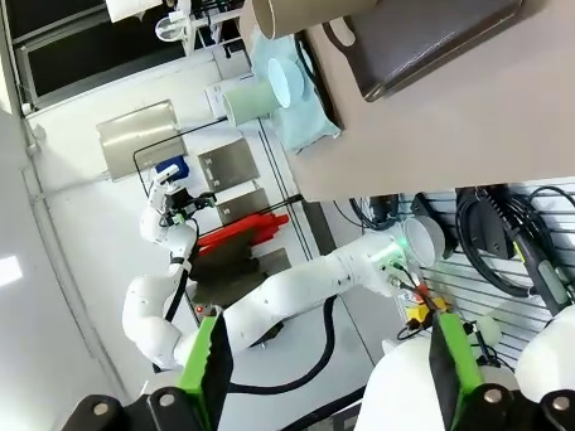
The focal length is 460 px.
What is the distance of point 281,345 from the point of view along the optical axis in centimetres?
458.7

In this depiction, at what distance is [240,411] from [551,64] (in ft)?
15.78

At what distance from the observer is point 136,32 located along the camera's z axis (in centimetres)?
411.5

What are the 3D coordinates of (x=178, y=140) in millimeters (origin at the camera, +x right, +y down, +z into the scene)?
(-1095, -742, 4451)

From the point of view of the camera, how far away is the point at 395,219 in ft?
3.74

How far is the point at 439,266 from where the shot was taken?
3.422 ft

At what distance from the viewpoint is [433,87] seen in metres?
0.56

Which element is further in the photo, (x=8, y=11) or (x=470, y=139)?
(x=8, y=11)

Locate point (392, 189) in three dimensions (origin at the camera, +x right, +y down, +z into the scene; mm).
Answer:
(185, -45, 790)

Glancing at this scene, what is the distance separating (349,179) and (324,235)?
3.63 m

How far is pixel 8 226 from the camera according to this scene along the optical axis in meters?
3.12

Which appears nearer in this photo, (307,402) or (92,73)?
(92,73)

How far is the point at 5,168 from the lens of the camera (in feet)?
10.98

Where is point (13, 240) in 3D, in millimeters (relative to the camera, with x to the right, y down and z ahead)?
(-2155, 204, 3150)

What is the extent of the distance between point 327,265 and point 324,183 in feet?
0.68

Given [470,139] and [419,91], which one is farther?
[419,91]

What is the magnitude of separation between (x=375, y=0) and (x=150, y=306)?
38.57 inches

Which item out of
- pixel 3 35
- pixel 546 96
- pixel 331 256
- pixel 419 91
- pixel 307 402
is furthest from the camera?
pixel 307 402

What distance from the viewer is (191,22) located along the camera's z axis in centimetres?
293.4

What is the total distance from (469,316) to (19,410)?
8.671 ft

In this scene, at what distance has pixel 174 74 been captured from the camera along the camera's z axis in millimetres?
4340

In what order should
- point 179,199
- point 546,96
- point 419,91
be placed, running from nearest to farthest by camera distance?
1. point 546,96
2. point 419,91
3. point 179,199

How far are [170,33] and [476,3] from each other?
304.5 cm
